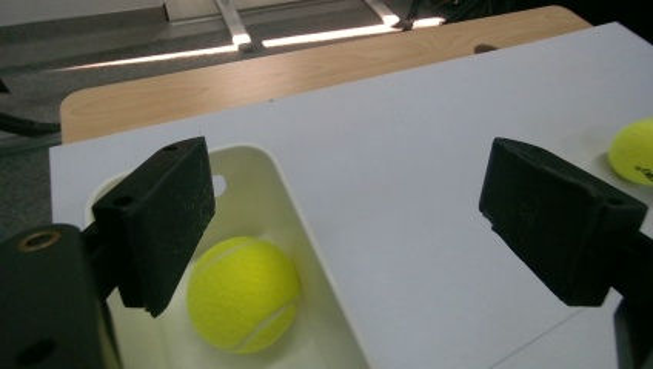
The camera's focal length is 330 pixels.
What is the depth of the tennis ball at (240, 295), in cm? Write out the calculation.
True size ≈ 6.2 cm
Endpoints: (187, 295), (298, 295)
Size in the image = 298 - 187 = 111 px
Depth = focal length × true size / size in the image = 330 × 6.2 / 111 = 18.4 cm
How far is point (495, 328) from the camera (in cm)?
23.9
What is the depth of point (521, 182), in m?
0.083
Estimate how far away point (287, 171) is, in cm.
30.4
